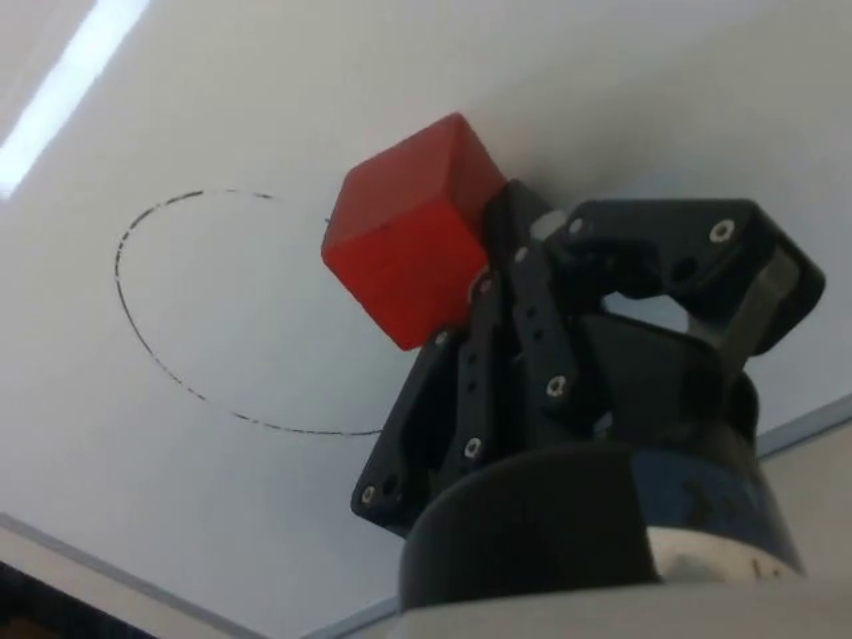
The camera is 24 centimetres above the table.
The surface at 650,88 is 0 centimetres above the table.
